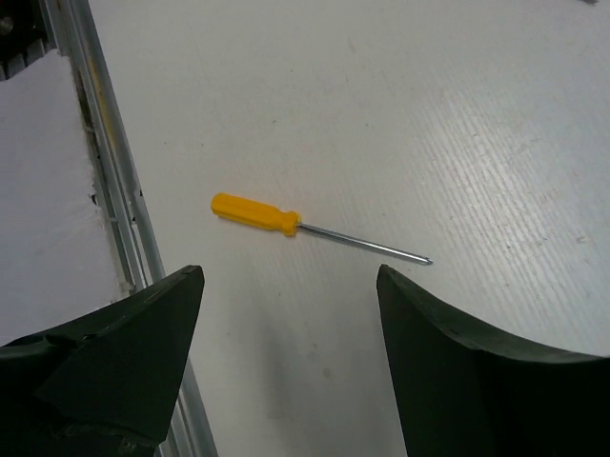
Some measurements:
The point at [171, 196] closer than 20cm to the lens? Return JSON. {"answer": false}
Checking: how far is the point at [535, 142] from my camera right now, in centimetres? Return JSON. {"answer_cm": 22.9}
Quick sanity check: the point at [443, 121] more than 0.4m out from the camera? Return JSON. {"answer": false}
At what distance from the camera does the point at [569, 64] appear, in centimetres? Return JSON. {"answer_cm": 22.6}
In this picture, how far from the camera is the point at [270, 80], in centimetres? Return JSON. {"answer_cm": 29.2}
